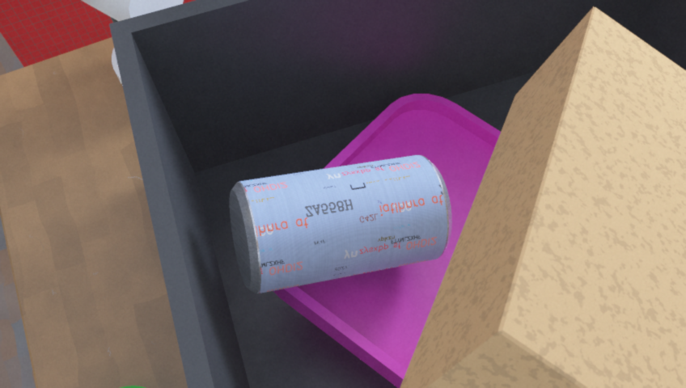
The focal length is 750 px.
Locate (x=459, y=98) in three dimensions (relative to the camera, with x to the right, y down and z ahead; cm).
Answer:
(9.6, -7.9, 61.7)

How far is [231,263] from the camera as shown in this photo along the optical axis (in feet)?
1.82

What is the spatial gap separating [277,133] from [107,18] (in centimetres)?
46.8

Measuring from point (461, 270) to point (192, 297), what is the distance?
15.1cm

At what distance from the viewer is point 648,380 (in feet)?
0.69

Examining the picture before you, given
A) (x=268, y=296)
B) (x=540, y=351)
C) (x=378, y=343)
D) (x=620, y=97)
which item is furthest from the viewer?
(x=268, y=296)

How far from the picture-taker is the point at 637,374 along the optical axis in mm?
211

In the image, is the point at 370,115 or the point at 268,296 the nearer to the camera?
the point at 268,296

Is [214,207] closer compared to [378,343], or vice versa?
[378,343]

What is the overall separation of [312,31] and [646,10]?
0.907ft

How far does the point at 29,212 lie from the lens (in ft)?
1.94

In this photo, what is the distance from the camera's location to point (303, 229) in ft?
1.35

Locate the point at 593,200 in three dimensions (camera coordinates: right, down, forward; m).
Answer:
(0.085, 0.002, 0.253)

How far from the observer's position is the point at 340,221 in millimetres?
417

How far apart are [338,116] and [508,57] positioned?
144mm

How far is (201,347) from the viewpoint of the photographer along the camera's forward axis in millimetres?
352

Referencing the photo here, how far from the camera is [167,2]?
552mm

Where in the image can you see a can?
[339,221]
